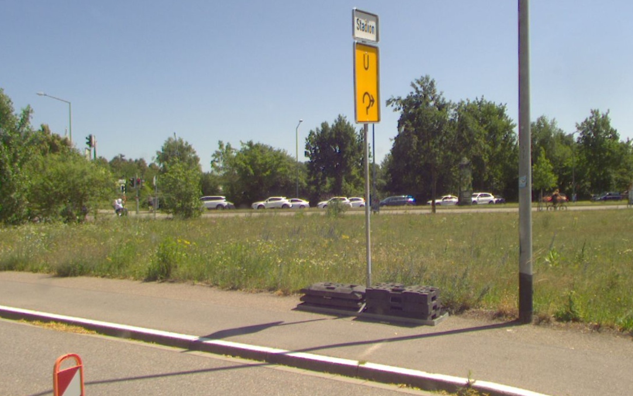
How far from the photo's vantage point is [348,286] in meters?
7.25

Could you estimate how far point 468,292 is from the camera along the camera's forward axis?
23.4 feet

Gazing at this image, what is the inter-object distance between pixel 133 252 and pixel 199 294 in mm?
3230

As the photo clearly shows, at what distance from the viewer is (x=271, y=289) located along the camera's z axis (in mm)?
8633

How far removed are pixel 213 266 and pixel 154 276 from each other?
3.70ft

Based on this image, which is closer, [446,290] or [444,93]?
[446,290]

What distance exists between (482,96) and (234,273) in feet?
227

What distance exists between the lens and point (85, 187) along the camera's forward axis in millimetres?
27487

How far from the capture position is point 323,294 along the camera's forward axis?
723 centimetres

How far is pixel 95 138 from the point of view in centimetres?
4430

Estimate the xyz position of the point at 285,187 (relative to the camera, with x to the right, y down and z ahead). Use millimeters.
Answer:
(-4013, -1283, 75099)

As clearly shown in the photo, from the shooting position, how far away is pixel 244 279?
9011 millimetres

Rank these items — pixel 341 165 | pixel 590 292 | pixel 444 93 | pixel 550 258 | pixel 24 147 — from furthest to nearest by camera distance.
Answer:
pixel 341 165
pixel 444 93
pixel 24 147
pixel 550 258
pixel 590 292

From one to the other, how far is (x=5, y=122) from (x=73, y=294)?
19.3 m

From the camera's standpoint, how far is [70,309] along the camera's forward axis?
7796 millimetres

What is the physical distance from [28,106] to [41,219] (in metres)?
4.73

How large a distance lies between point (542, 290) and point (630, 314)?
139 cm

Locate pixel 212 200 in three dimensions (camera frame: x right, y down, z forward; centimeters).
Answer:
(-1075, 21, 6022)

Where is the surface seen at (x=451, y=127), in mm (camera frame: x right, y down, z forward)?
(10483, -5207, 44389)

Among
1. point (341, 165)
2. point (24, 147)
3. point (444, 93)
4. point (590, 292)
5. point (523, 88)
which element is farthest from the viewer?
point (341, 165)

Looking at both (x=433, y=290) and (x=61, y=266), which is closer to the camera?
(x=433, y=290)

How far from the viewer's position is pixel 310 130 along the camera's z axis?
7087 centimetres
